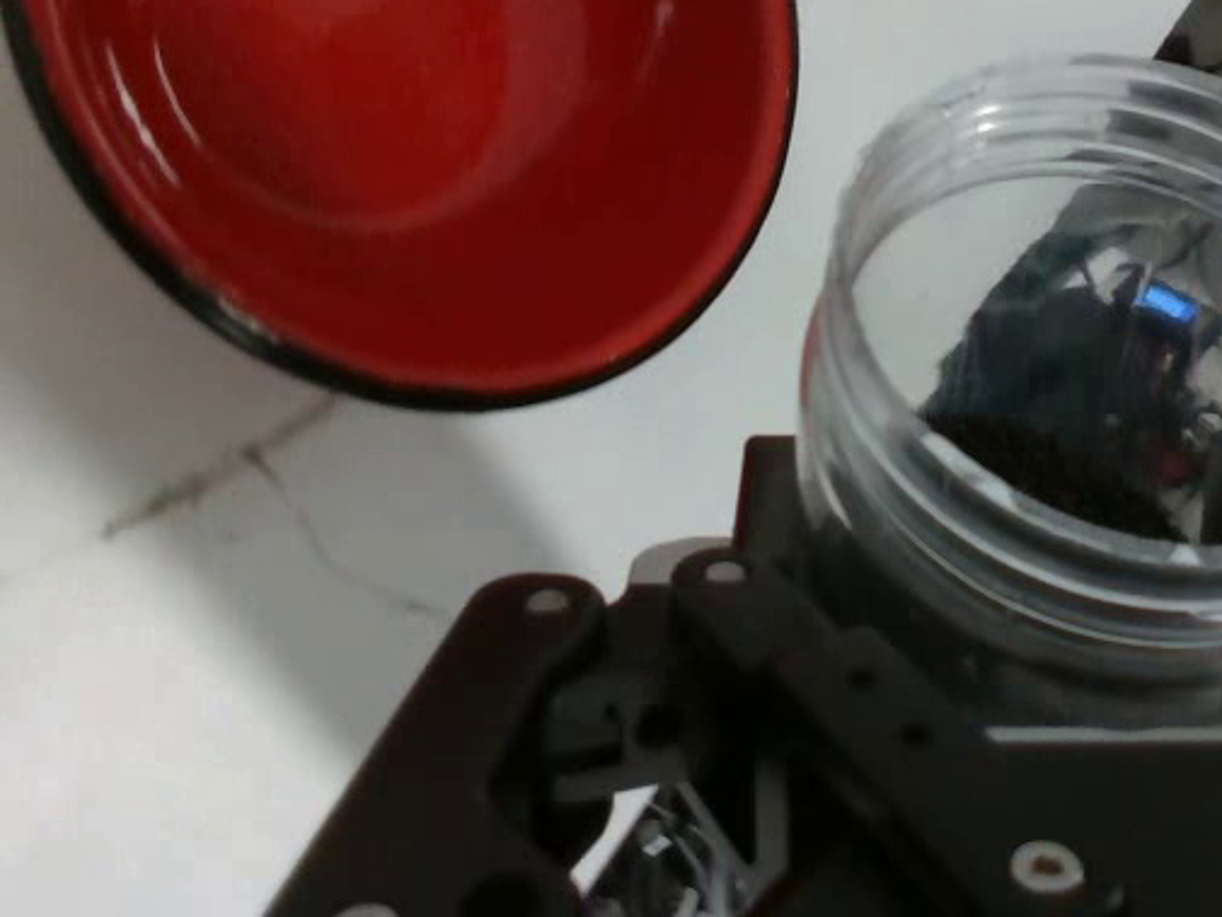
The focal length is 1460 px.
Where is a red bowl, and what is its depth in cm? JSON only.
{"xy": [388, 47], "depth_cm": 31.8}
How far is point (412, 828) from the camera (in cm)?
10.5
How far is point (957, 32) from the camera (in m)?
0.44
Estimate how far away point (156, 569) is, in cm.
30.0
